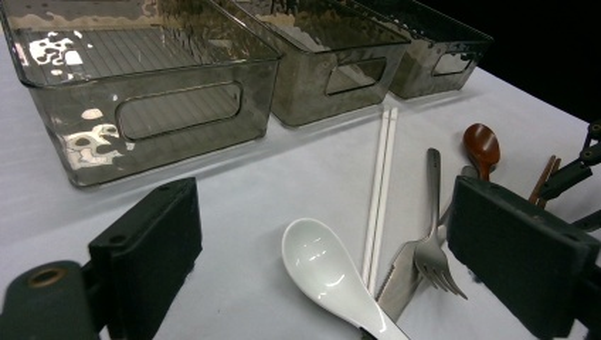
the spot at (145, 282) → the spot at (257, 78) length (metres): 0.184
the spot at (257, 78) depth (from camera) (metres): 0.225
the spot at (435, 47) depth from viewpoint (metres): 0.348
